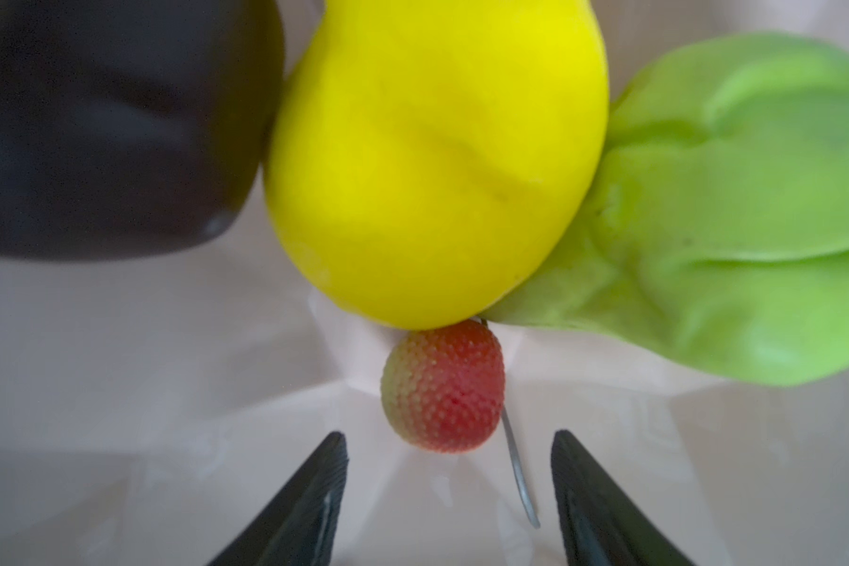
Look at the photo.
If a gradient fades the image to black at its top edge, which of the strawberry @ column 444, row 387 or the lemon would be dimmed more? the lemon
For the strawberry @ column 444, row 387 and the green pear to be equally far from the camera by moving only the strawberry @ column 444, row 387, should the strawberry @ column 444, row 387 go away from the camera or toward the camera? toward the camera
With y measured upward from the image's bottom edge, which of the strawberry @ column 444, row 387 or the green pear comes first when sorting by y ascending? the strawberry
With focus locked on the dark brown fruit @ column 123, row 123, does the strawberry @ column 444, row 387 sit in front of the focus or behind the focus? behind the focus
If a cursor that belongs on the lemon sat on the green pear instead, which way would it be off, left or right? right
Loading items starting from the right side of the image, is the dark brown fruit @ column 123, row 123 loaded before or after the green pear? after
